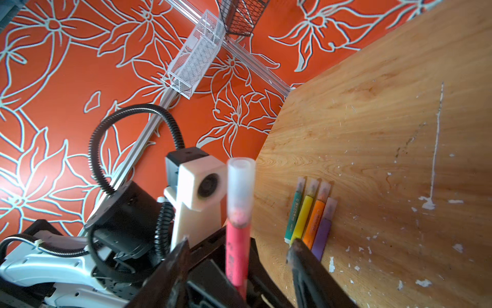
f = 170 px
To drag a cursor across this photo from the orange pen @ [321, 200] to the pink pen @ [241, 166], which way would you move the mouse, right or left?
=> Left.
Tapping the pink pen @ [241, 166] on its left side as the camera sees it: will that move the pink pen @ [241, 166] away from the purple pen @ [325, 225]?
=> No.
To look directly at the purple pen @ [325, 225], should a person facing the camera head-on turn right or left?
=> Left.
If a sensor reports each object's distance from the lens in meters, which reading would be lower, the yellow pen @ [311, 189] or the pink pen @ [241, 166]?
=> The pink pen.
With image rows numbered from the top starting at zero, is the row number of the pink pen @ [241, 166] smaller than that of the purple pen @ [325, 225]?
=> Yes.
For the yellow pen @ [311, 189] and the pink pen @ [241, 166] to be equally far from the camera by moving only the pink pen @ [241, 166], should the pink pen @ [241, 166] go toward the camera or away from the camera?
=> Away from the camera.
